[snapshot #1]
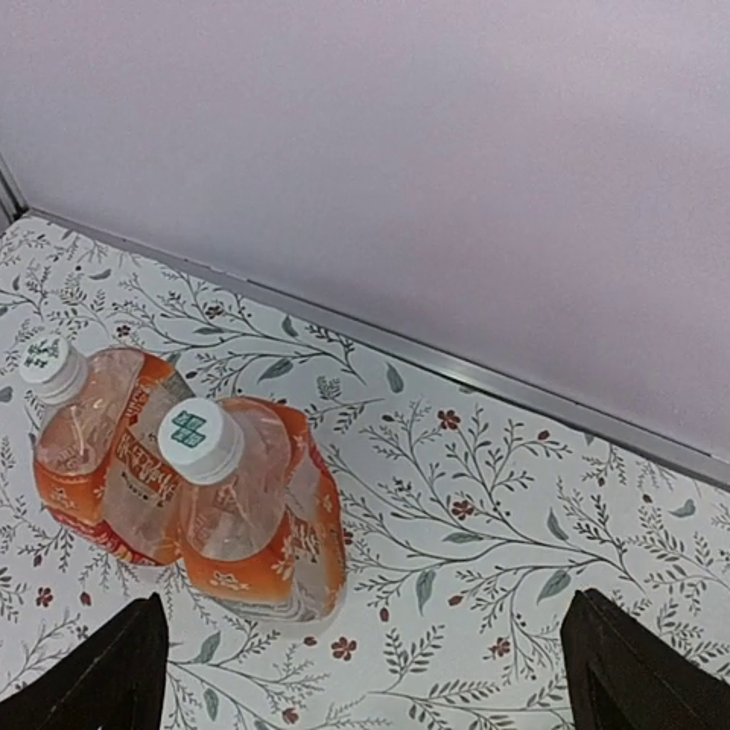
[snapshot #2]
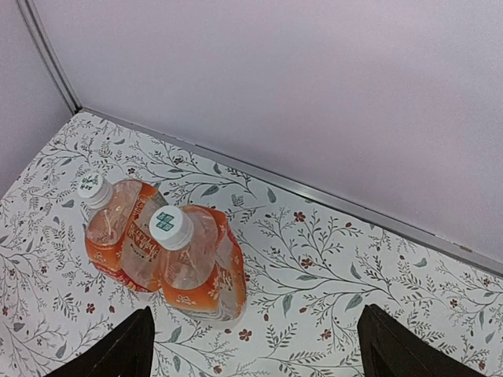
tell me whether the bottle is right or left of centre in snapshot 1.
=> Left.
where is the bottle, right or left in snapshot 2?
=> Left.
